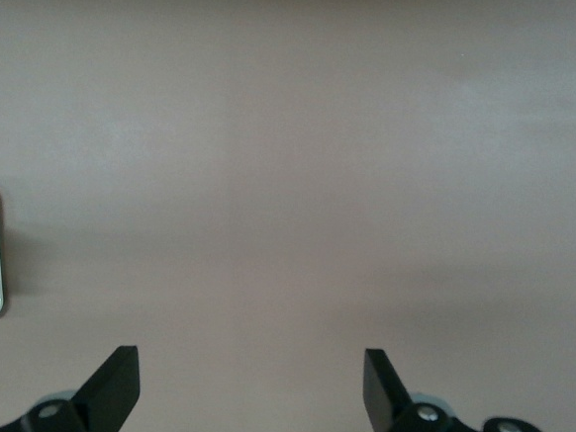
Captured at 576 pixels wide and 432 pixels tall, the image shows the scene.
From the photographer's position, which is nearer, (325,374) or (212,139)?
(212,139)

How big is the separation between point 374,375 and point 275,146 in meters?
0.48

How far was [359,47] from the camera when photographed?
0.57 m

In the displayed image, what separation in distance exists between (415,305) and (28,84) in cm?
68.1

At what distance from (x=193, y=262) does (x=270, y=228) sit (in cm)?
13.1

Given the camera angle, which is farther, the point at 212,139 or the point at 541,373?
the point at 541,373

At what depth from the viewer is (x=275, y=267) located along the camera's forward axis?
596 millimetres

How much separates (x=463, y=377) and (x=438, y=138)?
38.6 centimetres

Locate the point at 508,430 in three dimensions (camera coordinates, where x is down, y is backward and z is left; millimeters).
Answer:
(54, -95, -55)

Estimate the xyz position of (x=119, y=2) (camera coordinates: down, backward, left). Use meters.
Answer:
(-0.313, -0.553, 0.247)

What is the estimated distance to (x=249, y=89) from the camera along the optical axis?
0.57 meters

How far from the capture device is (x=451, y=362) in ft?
2.03

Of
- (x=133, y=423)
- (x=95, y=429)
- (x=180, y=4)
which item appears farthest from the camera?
(x=133, y=423)

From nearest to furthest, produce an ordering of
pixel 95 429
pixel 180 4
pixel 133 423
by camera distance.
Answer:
pixel 95 429
pixel 180 4
pixel 133 423

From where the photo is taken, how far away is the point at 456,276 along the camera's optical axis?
606 millimetres

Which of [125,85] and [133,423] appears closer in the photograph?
[125,85]

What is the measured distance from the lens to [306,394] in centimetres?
61.6

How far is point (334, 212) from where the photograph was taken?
23.26 inches

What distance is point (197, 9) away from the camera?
55.8cm

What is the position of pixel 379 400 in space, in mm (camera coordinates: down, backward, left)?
(60, -123, -30)

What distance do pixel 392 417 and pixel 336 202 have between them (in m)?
0.49

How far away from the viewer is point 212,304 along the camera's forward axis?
1.964 ft

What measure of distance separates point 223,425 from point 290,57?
59.0 centimetres
